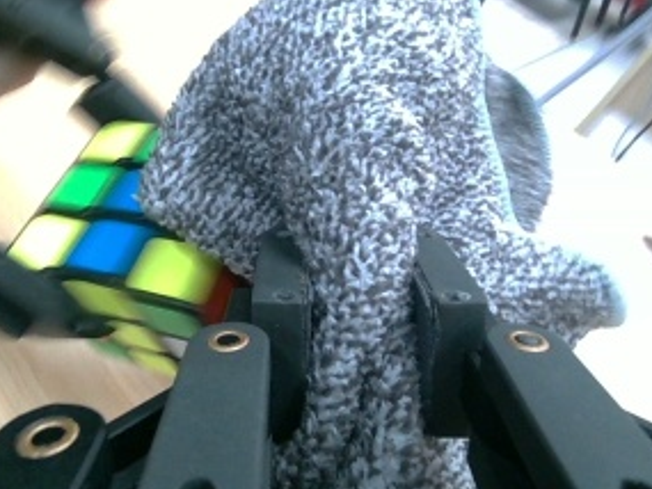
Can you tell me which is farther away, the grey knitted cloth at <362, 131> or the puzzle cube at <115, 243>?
The puzzle cube.
